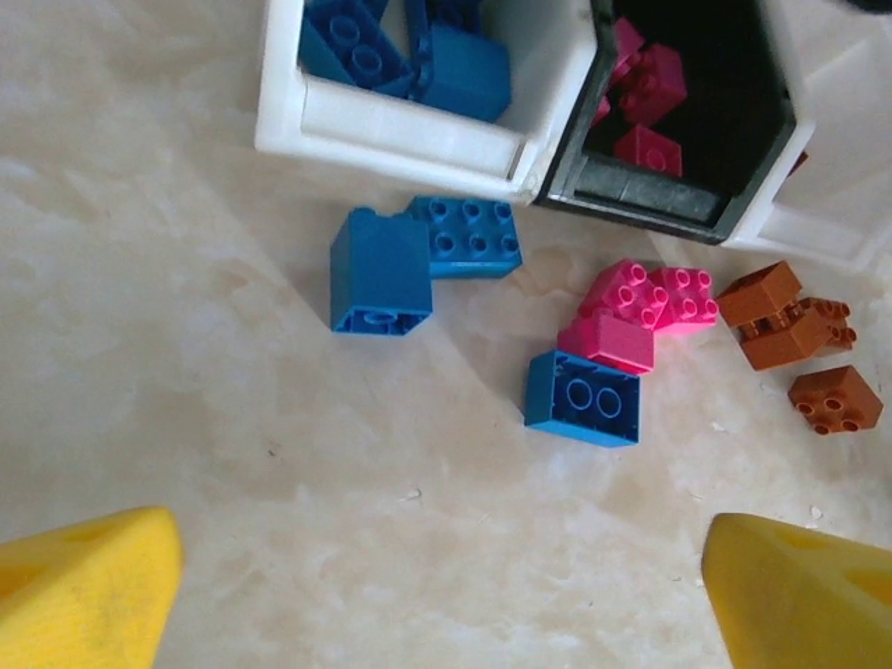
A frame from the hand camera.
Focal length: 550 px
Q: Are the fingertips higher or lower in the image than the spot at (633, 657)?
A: higher
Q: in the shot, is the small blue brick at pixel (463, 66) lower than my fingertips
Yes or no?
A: no
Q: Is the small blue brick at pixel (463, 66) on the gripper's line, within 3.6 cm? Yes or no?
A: no
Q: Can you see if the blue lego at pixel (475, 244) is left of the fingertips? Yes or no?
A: no
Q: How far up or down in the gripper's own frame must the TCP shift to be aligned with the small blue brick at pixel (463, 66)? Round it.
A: 7 cm up
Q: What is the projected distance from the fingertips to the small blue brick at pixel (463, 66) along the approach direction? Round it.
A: approx. 20 cm
